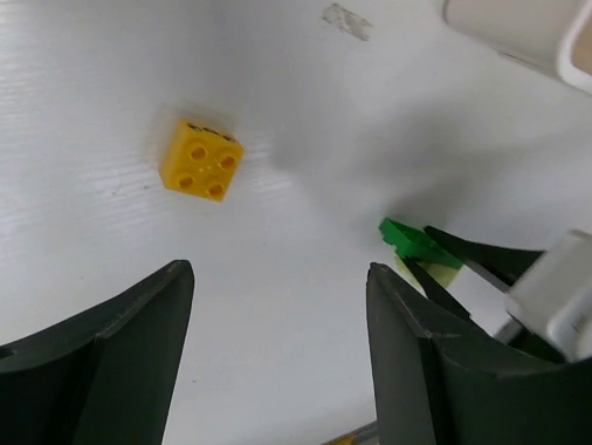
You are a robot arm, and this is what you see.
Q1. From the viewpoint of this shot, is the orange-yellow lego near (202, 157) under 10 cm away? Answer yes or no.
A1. no

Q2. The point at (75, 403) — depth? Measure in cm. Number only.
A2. 6.7

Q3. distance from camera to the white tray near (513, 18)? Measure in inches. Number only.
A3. 8.2

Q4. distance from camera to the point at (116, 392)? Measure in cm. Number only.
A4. 8.3

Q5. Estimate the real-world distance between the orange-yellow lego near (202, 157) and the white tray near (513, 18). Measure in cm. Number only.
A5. 15.7

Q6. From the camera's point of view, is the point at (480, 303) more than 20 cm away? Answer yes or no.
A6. yes

